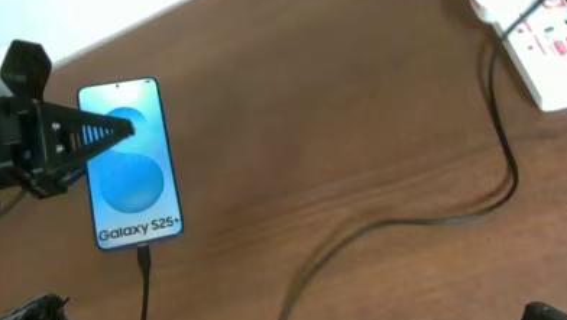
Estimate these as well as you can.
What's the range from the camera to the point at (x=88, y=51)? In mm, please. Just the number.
770
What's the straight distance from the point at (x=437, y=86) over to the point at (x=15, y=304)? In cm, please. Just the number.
56
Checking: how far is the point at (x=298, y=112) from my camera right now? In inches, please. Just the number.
21
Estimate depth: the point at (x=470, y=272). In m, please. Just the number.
0.39
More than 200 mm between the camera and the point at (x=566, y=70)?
Yes
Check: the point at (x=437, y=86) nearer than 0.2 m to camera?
No
